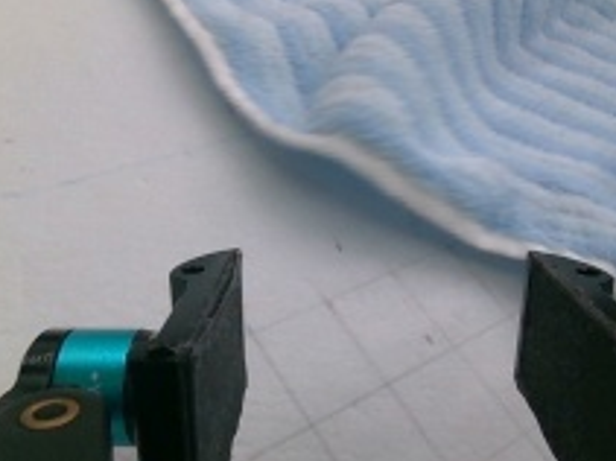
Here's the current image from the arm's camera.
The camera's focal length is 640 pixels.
- how far behind point <199, 351>, depth-wise, is point <308, 433>?
A. 0.509 meters
B. 0.232 meters
C. 0.049 meters
D. 0.106 meters
- C. 0.049 meters
- Which sits further from the lens, point <176, 310> or point <278, 220>?
A. point <176, 310>
B. point <278, 220>
- B. point <278, 220>
- Estimate, in the real 3D scene, the distance from point <199, 351> to point <278, 220>.
A. 0.136 meters
B. 0.057 meters
C. 0.037 meters
D. 0.088 meters
- D. 0.088 meters
